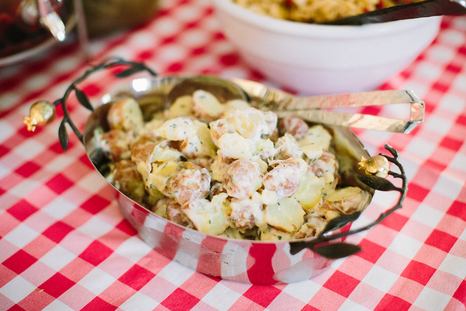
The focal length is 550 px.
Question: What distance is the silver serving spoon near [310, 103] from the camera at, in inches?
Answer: 22.1 in

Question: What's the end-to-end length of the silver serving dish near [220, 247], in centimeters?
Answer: 31.8 cm

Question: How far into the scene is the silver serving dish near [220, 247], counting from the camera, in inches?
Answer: 18.2 in

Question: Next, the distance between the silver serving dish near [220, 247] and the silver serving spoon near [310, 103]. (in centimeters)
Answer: 18.7 cm

